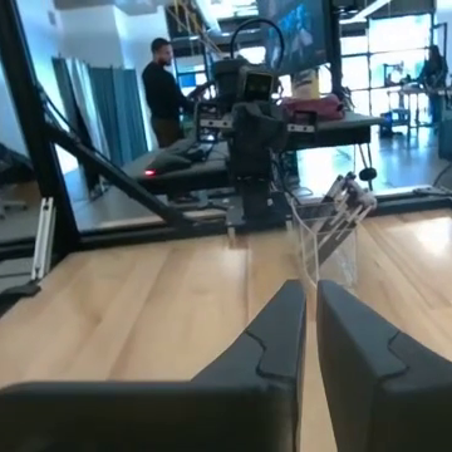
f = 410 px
- Distance from the end of the fingers to the holder at (329, 239), please. A rough figure will do.
- approximately 41 centimeters
